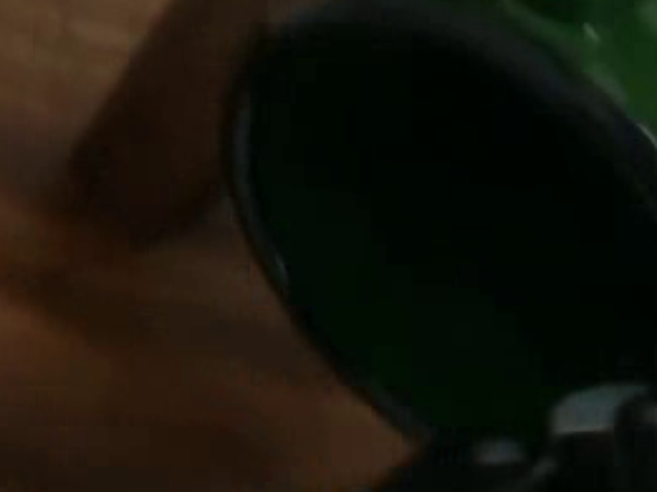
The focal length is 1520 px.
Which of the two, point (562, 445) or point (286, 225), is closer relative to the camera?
point (562, 445)

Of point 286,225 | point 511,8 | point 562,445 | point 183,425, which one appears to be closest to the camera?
point 562,445

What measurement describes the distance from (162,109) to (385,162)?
47 mm

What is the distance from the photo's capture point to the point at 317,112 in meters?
0.208

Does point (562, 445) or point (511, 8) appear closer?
point (562, 445)

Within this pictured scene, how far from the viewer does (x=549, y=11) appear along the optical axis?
0.182m

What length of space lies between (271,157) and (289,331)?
2.46 inches

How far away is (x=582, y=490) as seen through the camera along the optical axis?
14.2cm

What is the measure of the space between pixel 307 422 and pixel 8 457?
0.051 metres

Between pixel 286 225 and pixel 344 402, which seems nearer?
pixel 286 225

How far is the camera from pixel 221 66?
9.06 inches

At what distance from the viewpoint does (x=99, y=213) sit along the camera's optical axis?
265 millimetres

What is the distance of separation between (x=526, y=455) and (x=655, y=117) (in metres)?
0.056

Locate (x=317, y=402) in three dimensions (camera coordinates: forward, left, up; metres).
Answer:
(0.267, 0.002, -0.027)

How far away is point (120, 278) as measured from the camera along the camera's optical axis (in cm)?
26.1

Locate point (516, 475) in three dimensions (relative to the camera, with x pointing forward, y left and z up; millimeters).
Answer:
(139, -17, -21)

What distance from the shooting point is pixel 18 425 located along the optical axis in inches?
9.54

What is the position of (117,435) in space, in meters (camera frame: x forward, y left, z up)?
(0.248, 0.033, -0.030)

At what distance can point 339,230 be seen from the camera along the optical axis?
0.222 meters

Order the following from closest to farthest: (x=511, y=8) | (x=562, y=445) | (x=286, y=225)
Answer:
(x=562, y=445) → (x=511, y=8) → (x=286, y=225)

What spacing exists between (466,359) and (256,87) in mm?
52

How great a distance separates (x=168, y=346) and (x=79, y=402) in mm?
19

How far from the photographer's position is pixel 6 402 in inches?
9.57
